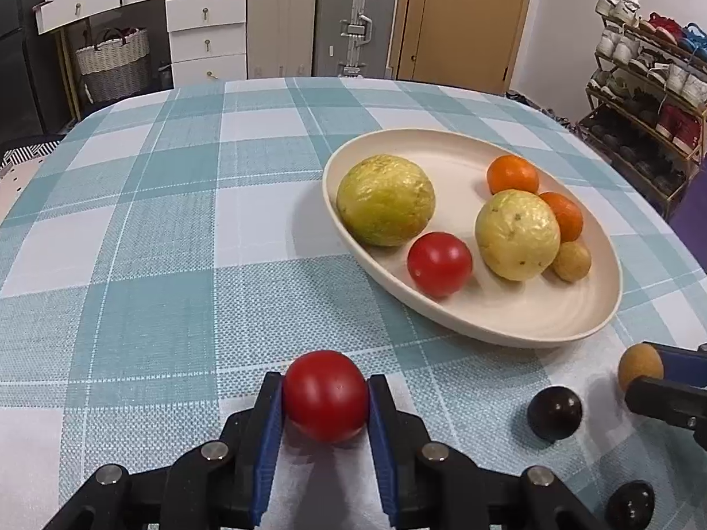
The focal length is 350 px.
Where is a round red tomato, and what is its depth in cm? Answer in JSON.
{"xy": [326, 395], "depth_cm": 10.8}
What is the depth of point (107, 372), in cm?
15.9
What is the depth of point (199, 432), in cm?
14.6
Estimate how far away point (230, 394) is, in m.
0.16
